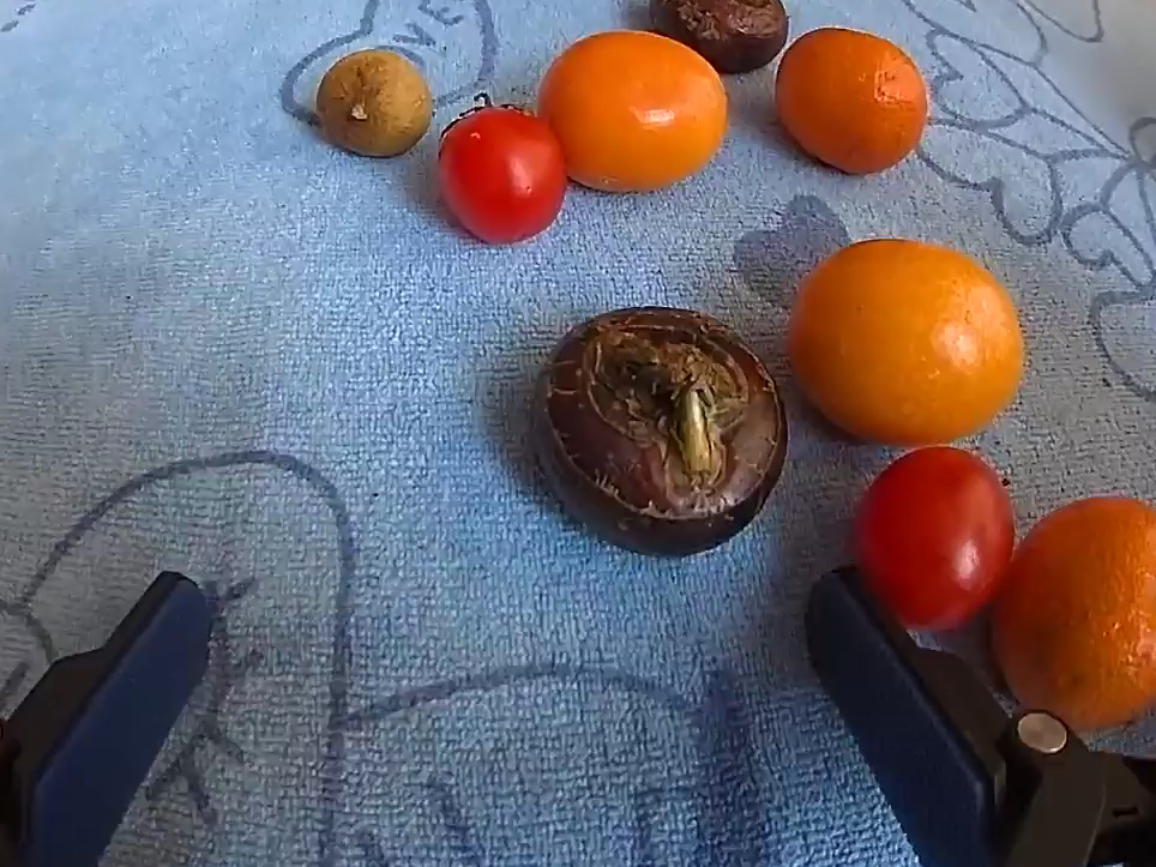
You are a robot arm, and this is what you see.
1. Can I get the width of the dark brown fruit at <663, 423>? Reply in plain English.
I'd put it at 0.039 meters.
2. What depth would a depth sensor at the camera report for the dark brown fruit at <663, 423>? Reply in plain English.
About 0.106 meters from the camera.
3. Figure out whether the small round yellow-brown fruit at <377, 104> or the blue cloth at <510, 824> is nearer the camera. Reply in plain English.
The blue cloth is nearer.
